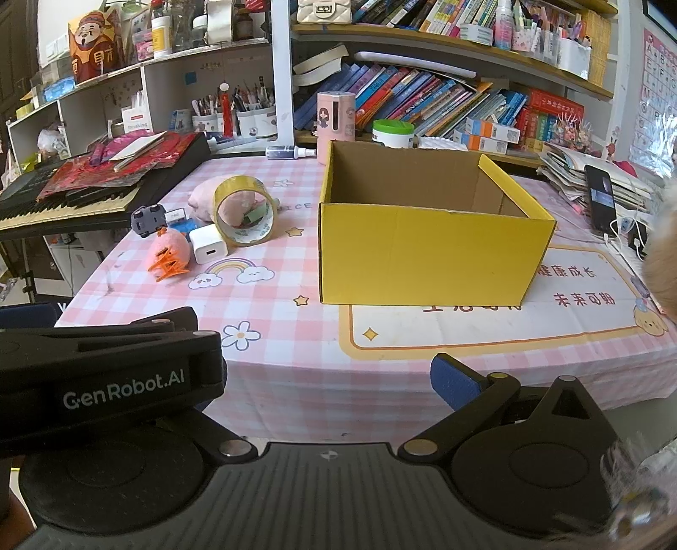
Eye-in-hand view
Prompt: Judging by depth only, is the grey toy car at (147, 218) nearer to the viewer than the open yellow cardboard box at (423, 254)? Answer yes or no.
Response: No

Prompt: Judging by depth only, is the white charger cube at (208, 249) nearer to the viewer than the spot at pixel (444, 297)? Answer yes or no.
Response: No

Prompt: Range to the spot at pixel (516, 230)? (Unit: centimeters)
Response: 26.7 centimeters

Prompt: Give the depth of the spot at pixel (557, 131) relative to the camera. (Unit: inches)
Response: 25.6 inches

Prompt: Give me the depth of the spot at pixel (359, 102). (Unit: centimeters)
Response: 72.1 centimeters

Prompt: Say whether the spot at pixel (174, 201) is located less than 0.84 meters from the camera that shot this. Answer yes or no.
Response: Yes

